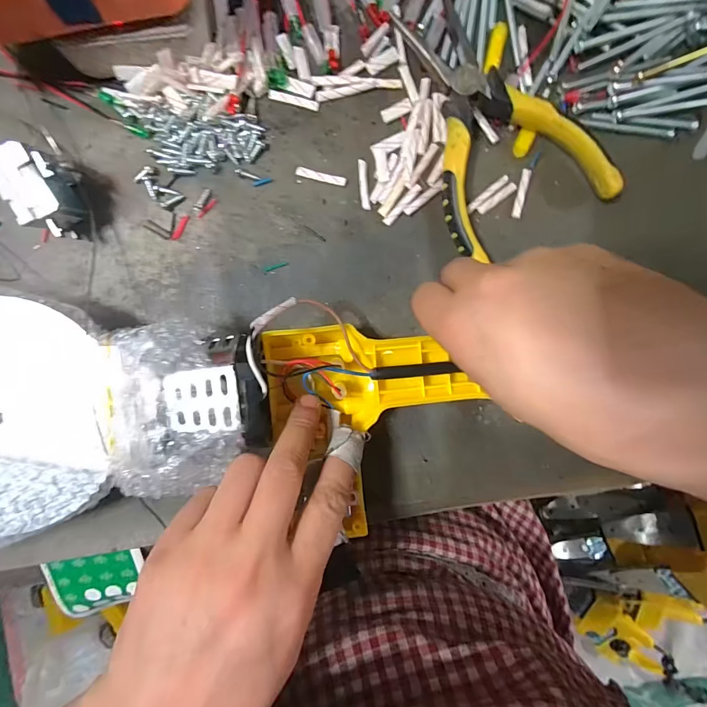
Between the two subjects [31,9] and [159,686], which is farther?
[31,9]

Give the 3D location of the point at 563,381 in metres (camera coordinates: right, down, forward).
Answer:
(0.065, 0.008, 0.119)

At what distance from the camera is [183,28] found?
18.3cm

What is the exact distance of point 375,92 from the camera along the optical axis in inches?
8.57

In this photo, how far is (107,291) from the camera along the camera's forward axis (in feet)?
0.711

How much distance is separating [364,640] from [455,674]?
0.049m

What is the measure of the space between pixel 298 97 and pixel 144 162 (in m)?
0.095

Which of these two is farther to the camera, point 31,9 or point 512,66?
point 512,66

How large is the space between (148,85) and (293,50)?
0.082m

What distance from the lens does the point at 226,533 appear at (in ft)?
0.502

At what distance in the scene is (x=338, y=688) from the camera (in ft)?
0.668

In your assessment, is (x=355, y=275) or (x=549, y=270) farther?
(x=355, y=275)

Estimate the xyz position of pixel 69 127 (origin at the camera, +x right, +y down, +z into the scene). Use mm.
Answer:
(-162, -128, 209)

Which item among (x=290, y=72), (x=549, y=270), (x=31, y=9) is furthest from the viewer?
(x=290, y=72)

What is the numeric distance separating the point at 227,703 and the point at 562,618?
331mm

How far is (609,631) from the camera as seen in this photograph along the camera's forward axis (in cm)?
99.5

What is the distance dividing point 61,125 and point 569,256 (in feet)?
0.889

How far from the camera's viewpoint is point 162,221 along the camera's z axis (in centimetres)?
21.6

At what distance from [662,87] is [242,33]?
0.795 ft

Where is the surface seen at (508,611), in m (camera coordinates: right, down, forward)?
(0.100, 0.167, 0.248)

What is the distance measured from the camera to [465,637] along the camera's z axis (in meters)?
0.220

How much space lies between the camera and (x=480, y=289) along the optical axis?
0.463ft

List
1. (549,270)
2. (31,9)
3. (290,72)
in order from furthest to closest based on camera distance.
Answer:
(290,72)
(31,9)
(549,270)
